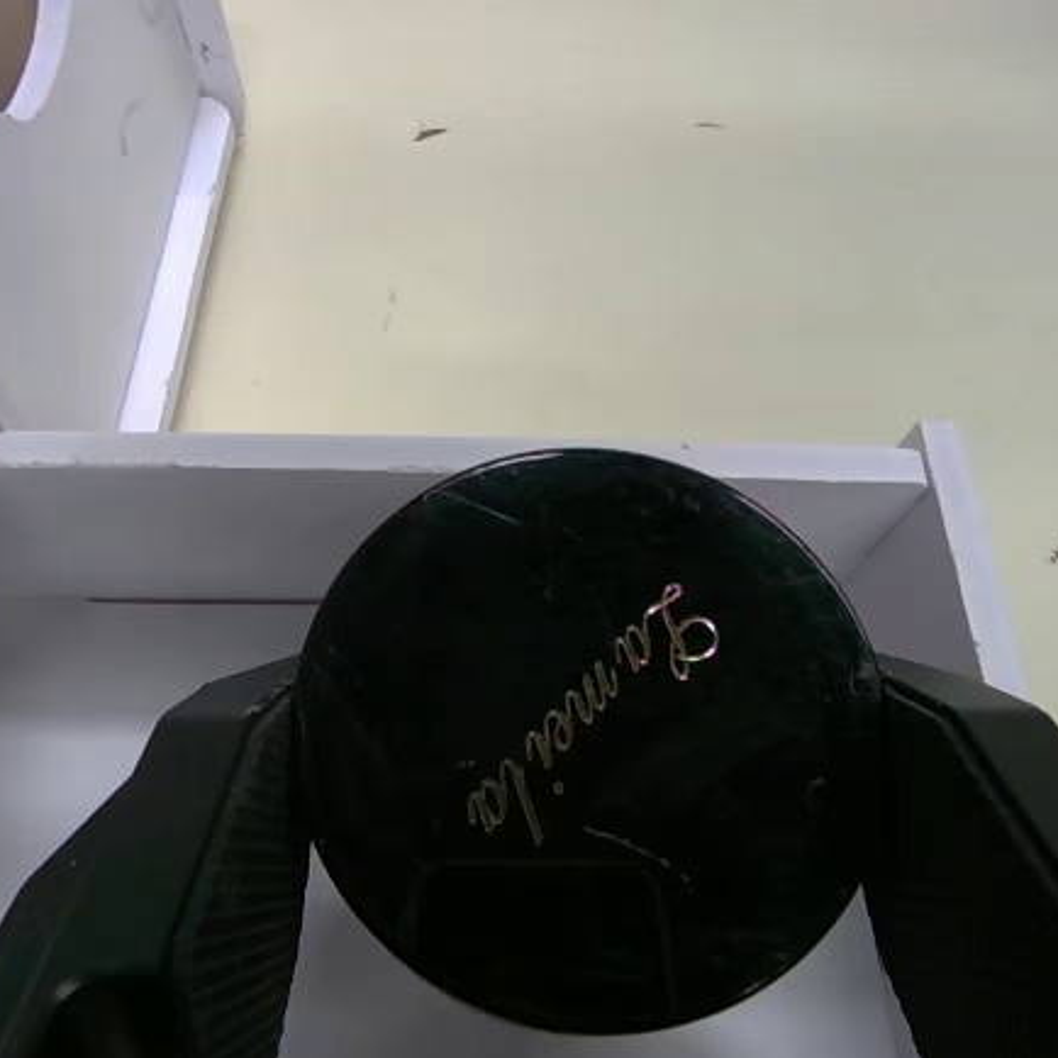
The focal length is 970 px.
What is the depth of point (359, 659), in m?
0.081
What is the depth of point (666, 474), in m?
0.081
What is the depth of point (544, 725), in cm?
7.8
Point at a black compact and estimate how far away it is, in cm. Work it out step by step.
Position in the image: (588, 734)
Edge pixels: (587, 452), (587, 1032)
Apparent span = 1032 − 452 = 580 px
True span ≈ 4.7 cm
Distance = focal length × true span / apparent span = 970 × 4.7 / 580 = 7.9 cm
